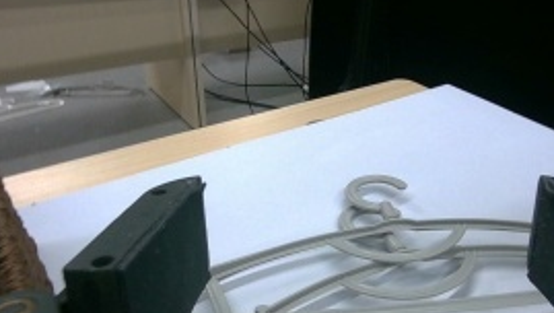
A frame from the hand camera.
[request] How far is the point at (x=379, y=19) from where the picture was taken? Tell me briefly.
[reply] Maybe 1.36 metres.
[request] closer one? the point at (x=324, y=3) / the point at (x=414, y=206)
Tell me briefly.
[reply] Closer: the point at (x=414, y=206)
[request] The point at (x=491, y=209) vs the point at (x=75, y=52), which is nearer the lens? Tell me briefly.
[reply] The point at (x=491, y=209) is the nearer one.
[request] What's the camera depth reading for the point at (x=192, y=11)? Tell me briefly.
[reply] Around 1.61 metres.
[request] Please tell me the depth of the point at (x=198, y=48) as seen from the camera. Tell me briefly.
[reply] The camera is 1.69 metres from the point at (x=198, y=48).
